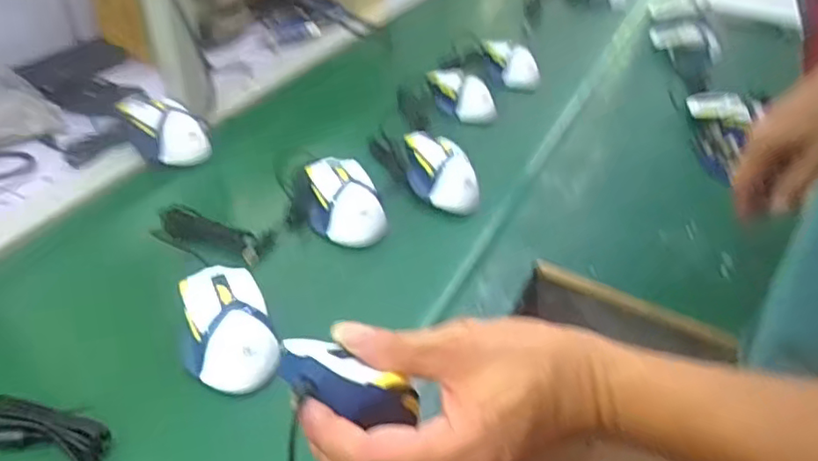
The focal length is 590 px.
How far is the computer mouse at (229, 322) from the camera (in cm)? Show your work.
Endpoints: (229, 266), (229, 395)
Real size ≈ 10.8 cm
Apparent size = 395 − 266 = 129 px
Distance = focal length × real size / apparent size = 590 × 10.8 / 129 = 49.4 cm
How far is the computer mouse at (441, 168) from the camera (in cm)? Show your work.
Endpoints: (442, 136), (442, 211)
Real size ≈ 8.8 cm
Apparent size = 211 − 136 = 75 px
Distance = focal length × real size / apparent size = 590 × 8.8 / 75 = 69.2 cm
